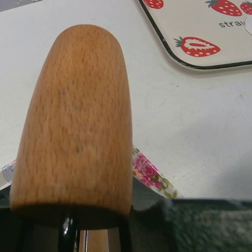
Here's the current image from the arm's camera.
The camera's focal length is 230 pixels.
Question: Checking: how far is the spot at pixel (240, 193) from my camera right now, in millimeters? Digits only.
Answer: 255

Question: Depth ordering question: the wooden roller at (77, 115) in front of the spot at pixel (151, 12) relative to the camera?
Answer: Yes

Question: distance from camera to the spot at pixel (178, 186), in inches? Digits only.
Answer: 9.8

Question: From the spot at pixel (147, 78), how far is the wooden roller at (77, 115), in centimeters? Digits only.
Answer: 27.3

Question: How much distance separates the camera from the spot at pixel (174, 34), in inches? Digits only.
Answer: 14.9

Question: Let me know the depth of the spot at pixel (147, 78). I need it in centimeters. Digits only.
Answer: 32.5

